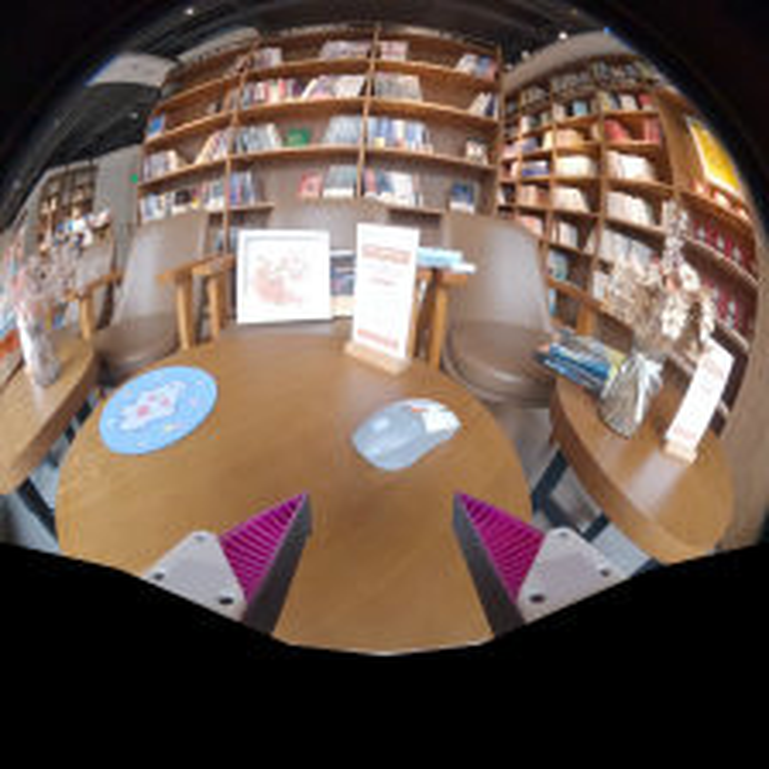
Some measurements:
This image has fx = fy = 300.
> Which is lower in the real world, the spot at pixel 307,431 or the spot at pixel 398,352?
the spot at pixel 307,431
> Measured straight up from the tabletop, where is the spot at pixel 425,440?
1.8 centimetres
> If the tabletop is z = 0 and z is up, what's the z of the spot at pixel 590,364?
3.5 centimetres
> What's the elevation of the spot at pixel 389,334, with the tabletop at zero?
5.0 centimetres
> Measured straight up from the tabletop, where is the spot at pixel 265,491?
0.0 centimetres
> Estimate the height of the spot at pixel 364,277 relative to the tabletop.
13.0 centimetres
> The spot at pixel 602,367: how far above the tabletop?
3.9 centimetres
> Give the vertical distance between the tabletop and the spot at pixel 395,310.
9.1 centimetres
